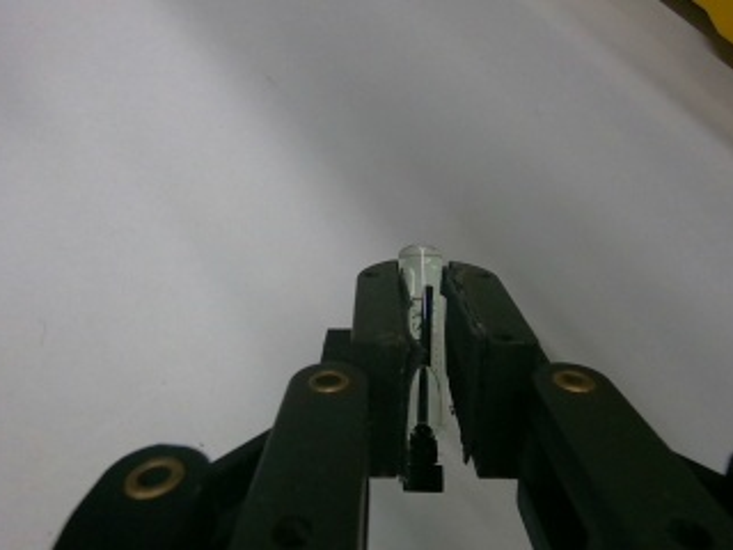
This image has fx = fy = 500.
Distance of the spot at x=594, y=294 from the lens?
A) 206 mm
B) 139 mm
C) 304 mm
D) 94 mm
Answer:
B
how far away is the spot at x=615, y=40 from the camera in this shot
A) 24 mm
B) 47 mm
C) 90 mm
D) 172 mm
Answer:
D
Tell me the distance from the camera to the spot at x=466, y=221.
A) 149 mm
B) 78 mm
C) 546 mm
D) 285 mm
Answer:
A
Check: the spot at x=35, y=95 nearer than 80 mm to camera?
A) Yes
B) No
Answer:
B
